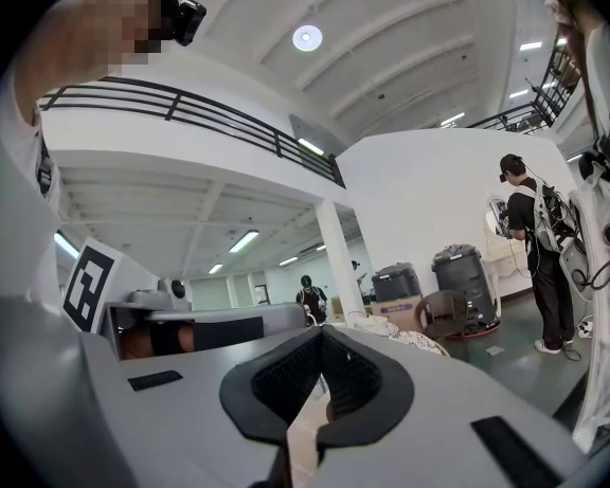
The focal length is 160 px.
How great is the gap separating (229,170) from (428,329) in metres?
2.504

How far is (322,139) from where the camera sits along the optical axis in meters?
4.514

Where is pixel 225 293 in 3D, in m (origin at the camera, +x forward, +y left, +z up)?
(5.714, 3.090, -1.879)

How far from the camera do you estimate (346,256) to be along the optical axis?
2.222 meters

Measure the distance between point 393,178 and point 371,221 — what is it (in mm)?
868

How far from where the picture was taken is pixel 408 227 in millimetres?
2273

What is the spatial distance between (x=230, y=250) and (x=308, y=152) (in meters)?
2.613

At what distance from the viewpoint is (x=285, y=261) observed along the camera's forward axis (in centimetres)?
635.8

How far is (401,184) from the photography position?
232.9 centimetres

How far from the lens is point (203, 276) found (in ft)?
17.712

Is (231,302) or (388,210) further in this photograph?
(231,302)

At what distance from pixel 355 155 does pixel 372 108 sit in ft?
10.922

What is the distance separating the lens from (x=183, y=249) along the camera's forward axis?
10.718ft

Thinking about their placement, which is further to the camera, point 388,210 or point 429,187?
point 388,210

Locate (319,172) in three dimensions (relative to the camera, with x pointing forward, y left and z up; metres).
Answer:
(2.940, -0.260, 1.393)

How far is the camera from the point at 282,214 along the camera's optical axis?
3.062 meters

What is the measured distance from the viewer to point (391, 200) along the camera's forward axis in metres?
2.463

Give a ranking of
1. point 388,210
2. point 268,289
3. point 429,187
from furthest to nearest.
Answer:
point 268,289, point 388,210, point 429,187

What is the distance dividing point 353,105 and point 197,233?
18.724 ft

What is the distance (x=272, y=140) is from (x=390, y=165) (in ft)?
6.709

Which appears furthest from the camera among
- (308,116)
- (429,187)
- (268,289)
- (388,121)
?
(268,289)

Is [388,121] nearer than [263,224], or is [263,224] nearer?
[263,224]

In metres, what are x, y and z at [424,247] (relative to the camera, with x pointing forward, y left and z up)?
(2.090, -1.834, -0.038)
